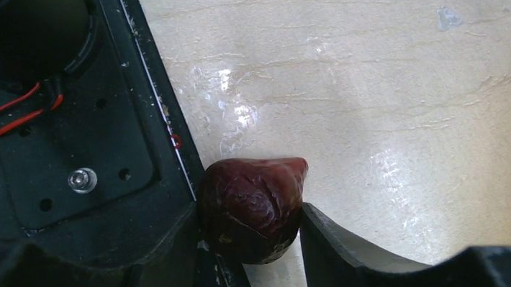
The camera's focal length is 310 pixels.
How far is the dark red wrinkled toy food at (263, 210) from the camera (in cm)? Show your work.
Physical size ≈ 4.4 cm
Opposite edges: (200, 212), (302, 210)
Size in the image = √((302 - 200)² + (212 - 210)²) = 102 px
Depth = focal length × physical size / size in the image = 310 × 4.4 / 102 = 13.4 cm
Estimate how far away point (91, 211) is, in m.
0.16
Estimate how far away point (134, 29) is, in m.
0.19
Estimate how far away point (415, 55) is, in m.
0.20
